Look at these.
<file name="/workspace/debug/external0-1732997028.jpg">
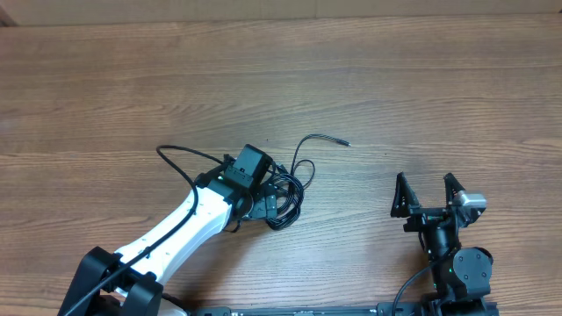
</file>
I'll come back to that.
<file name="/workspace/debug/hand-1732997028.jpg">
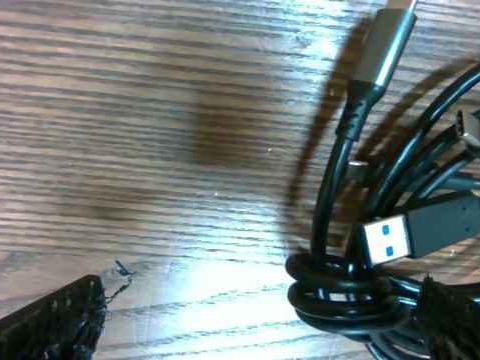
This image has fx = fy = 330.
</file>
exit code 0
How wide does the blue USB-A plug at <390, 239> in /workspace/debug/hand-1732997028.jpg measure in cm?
I'd say 1.2 centimeters.

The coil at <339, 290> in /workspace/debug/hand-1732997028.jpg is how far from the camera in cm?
I'd say 9.8 centimeters.

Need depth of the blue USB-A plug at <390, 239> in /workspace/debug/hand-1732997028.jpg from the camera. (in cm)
8.7 centimeters from the camera.

